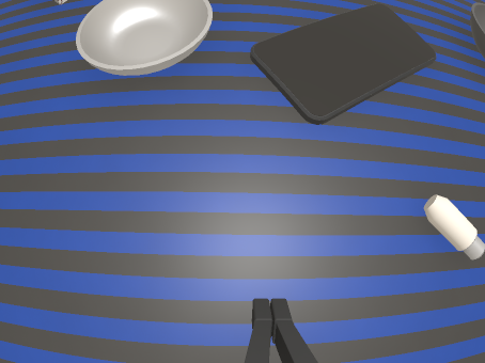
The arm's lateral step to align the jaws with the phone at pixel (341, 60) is 56 millimeters right.
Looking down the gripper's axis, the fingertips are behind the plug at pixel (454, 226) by 15 millimeters.
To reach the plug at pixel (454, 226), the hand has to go right.
